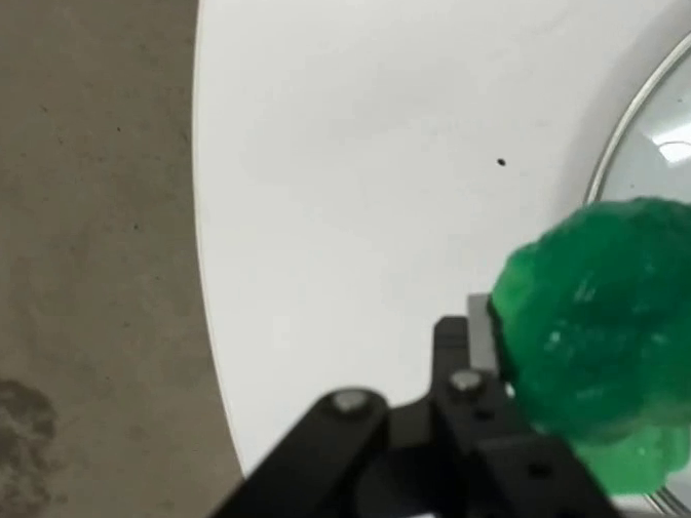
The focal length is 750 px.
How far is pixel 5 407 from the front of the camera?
48.17 inches

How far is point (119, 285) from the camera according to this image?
112.7 cm

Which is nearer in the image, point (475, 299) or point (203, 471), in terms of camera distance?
point (475, 299)

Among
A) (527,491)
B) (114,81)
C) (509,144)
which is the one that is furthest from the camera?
(114,81)

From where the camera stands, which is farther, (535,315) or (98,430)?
(98,430)

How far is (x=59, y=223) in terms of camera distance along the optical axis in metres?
1.122

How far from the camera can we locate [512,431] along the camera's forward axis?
109 mm

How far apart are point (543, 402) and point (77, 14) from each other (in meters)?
1.039

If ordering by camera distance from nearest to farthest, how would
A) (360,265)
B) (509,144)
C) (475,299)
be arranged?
(475,299) → (509,144) → (360,265)

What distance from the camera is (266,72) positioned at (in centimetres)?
29.2

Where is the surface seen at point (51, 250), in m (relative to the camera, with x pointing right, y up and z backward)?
(-0.408, 0.012, -1.135)

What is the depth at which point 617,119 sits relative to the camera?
0.259 m

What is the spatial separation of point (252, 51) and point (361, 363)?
0.428ft

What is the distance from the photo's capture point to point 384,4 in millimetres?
272

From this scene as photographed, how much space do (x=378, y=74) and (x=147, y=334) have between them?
0.925 metres

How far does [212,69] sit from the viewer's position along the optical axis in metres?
0.297

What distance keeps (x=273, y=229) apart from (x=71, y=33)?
2.786 ft

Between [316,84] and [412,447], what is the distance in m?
0.198

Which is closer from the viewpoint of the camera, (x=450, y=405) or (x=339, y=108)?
(x=450, y=405)

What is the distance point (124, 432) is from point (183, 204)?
1.227 ft

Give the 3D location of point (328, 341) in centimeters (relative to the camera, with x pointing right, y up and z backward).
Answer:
(-0.7, -3.4, -31.7)

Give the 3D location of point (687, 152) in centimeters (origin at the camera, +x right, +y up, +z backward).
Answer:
(12.1, 3.8, -25.4)

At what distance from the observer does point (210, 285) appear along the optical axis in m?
0.327
